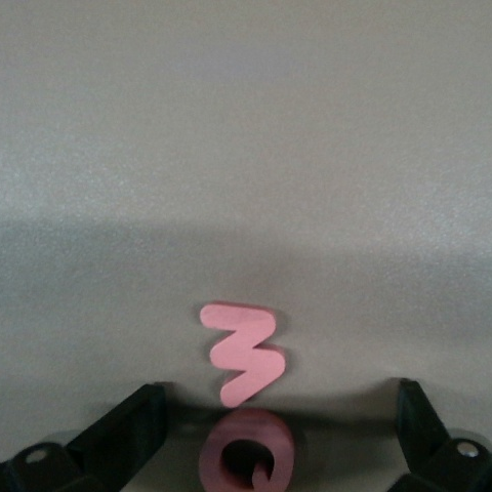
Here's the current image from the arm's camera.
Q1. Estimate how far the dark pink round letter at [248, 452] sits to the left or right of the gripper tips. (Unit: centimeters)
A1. left: 0.9 cm

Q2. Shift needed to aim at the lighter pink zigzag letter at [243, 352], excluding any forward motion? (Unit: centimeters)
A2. left: 1.0 cm, up: 3.0 cm

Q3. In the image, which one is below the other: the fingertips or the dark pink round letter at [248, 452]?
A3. the dark pink round letter at [248, 452]

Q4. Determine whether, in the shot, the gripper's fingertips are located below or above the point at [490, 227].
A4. below

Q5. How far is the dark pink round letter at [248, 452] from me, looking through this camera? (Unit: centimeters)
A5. 14.0 cm

